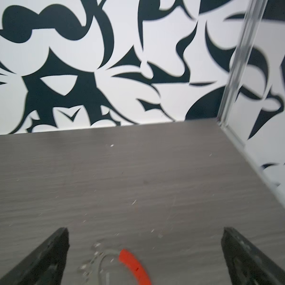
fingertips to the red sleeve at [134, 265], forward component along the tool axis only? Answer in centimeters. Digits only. 9.6
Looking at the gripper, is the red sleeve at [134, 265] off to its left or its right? left
